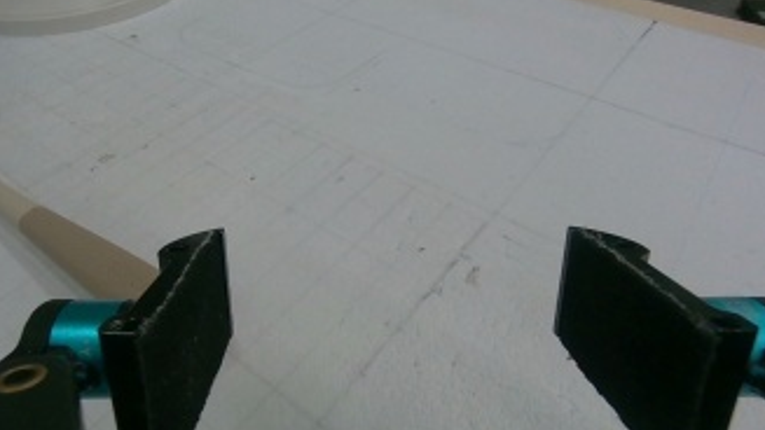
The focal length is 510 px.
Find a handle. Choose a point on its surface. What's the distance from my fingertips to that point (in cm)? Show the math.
Where the fingertips would meet: at (381, 272), depth ~ 11.2 cm
Handle: at (113, 272), depth ~ 20.4 cm
Ahead = object depth - fingertip depth = 20.4 - 11.2 = 9.2 cm
Right of the fingertips ~ -10.0 cm
Down from the fingertips ~ 0.6 cm
Straight-line distance = sqrt(ahead**2 + right**2 + down**2) = sqrt(9.2**2 + (-10.0)**2 + 0.6**2) = 13.6 cm
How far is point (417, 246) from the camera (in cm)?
22.4
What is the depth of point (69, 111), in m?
0.30
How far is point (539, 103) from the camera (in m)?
0.30
